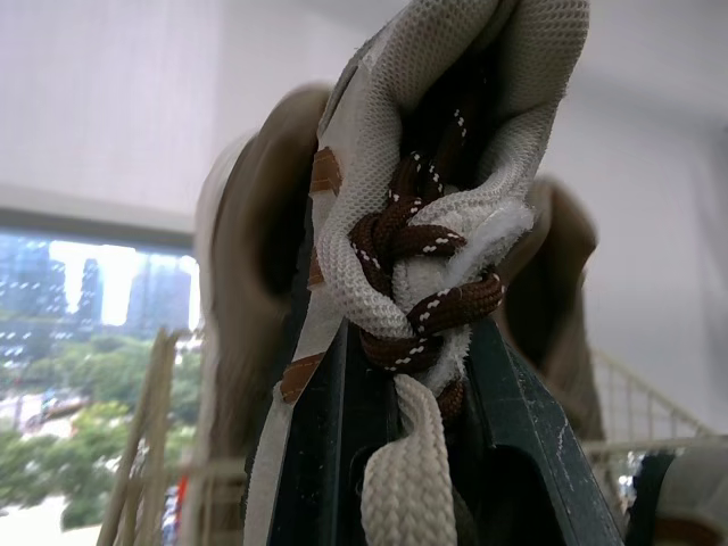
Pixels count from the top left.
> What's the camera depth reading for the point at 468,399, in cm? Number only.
6.4
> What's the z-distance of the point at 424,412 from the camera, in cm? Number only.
6.0
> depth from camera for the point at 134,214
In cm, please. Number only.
83.1
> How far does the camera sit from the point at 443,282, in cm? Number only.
6.6
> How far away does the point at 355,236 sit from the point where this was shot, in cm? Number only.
7.1
